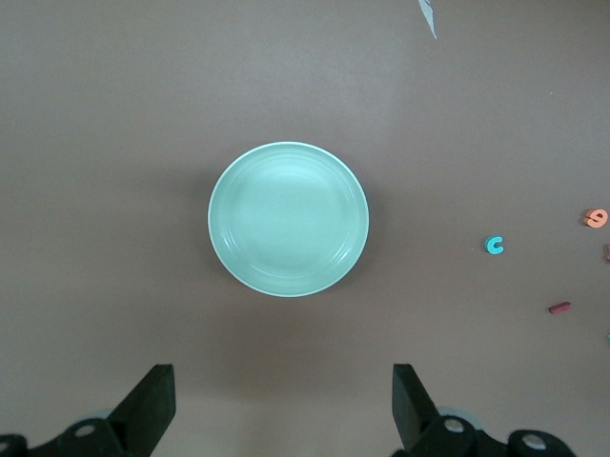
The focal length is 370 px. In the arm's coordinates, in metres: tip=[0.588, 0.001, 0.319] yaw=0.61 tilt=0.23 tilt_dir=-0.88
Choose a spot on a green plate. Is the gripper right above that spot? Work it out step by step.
Green plate: at (289, 209)
Going straight down, the gripper lands at: (294, 204)
Error right in the image ≈ -0.006 m
Error up in the image ≈ -0.007 m
Image right, in the arm's axes = (cos(yaw), sin(yaw)) = (cos(0.61), sin(0.61)) = (0.820, 0.573)
Image up, in the arm's axes = (-sin(yaw), cos(yaw)) = (-0.573, 0.820)
Move = error right × image right + error up × image up = -0.006 × (0.820, 0.573) + (-0.007) × (-0.573, 0.820) = (-0.001, -0.009) m
Target = tip + move = (0.588, 0.001) + (-0.001, -0.009) = (0.587, -0.008) m
Length of the move = √((-0.001)² + (-0.009)²) = 0.009 m
Lined up (within 0.02 m)? 0.009 < 0.02, so yes
